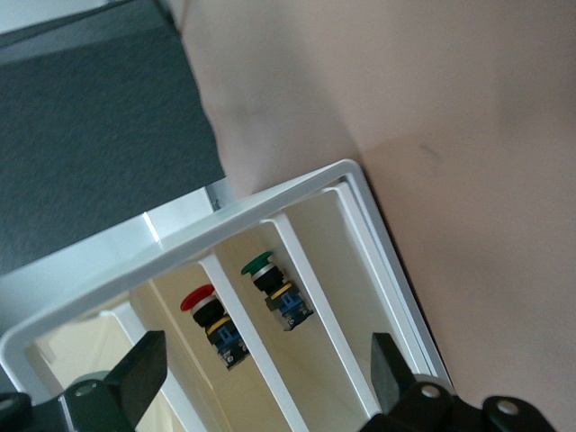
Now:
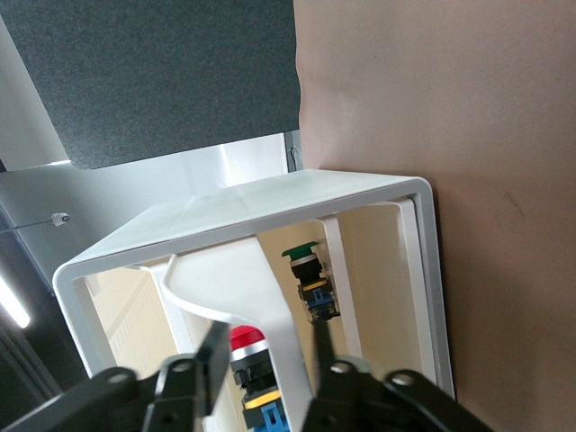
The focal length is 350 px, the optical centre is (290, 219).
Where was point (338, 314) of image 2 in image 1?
[312, 312]
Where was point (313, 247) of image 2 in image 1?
[269, 258]
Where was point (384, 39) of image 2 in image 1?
[280, 54]
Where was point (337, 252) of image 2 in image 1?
[294, 245]
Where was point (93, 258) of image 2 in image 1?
[40, 318]
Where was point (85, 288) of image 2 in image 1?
[38, 357]
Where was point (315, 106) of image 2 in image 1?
[232, 138]
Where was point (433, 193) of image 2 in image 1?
[361, 169]
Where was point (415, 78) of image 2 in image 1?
[316, 78]
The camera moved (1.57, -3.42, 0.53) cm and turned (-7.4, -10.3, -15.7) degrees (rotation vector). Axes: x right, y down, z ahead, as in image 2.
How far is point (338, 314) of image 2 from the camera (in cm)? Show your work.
Match in image 1: (312, 312)
Lens distortion: small
With the camera's turn undone = (312, 312) rotated by (7.4, 10.3, 15.7) degrees = (354, 278)
Disparity in y = 278 - 314 = -36 px
Pixels from centre = 278 - 219 = 59 px
Depth = (focal length * move down - pixels from centre * move ahead) / disparity = (350 * (-3.42) - 59 * 0.53) / (-36) = (-1197 - 31.27) / (-36) = -1228.27 / (-36) = 34.1 cm
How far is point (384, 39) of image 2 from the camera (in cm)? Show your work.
Match in image 1: (280, 54)
Lens distortion: small
With the camera's turn undone = (280, 54) rotated by (7.4, 10.3, 15.7) degrees = (401, 3)
Disparity in y = 3 - 39 = -36 px
Pixels from centre = 3 - 219 = -216 px
Depth = (focal length * move down - pixels from centre * move ahead) / disparity = (350 * (-3.42) - (-216) * 0.53) / (-36) = (-1197 - (-114.48)) / (-36) = -1082.52 / (-36) = 30.1 cm
